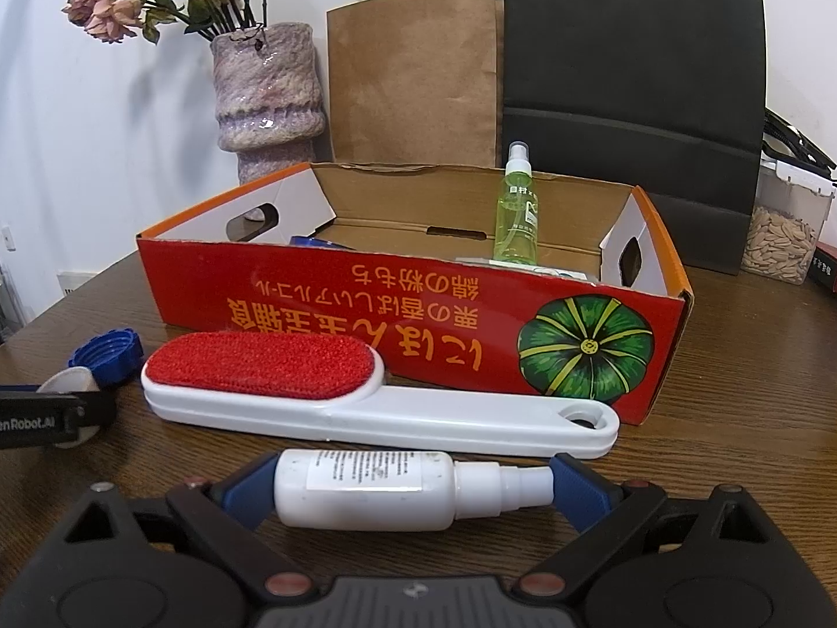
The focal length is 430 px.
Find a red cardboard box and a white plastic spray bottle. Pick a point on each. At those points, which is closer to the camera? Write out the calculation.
Red cardboard box: pixel (417, 308), depth ≈ 19.5 cm
White plastic spray bottle: pixel (381, 488), depth ≈ 12.2 cm
Comparison: 12.2 < 19.5
Closer to the camera: white plastic spray bottle
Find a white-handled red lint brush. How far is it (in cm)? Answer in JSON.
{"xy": [311, 391], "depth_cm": 17.8}
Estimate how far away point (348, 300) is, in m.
0.207
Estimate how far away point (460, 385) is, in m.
0.214
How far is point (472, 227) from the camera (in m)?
0.398
